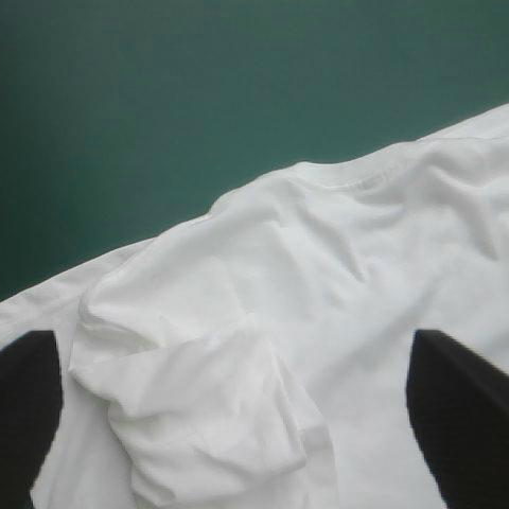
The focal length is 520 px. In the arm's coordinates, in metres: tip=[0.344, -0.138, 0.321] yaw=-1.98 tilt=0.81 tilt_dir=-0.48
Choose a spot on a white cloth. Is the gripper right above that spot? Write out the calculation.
White cloth: pixel (278, 302)
Where the gripper would land: (213, 437)
Offset right in the picture: about 0.046 m
Offset up in the picture: about 0.089 m
Picture right, in the arm's axes = (cos(yaw), sin(yaw)) = (cos(-1.98), sin(-1.98)) = (-0.398, -0.917)
Picture up, in the arm's axes = (-sin(yaw), cos(yaw)) = (0.917, -0.398)
Move = offset right * picture right + offset up * picture up = 0.046 * (-0.398, -0.917) + 0.089 * (0.917, -0.398) = (0.063, -0.078) m
New position = tip + move = (0.344, -0.138) + (0.063, -0.078) = (0.407, -0.216) m
Length of the move = sqrt(0.063^2 + (-0.078)^2) = 0.100 m
Lined up (within 0.02 m)? 0.100 >= 0.02, so no
